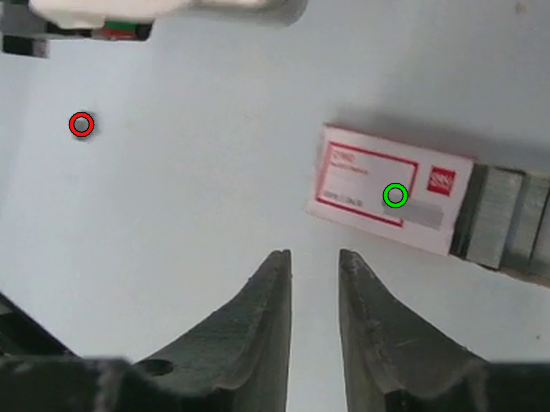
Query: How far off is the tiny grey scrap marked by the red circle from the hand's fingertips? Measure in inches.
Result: 9 inches.
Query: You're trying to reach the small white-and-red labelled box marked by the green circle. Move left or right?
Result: Right.
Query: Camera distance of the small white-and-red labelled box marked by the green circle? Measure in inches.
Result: 9 inches.
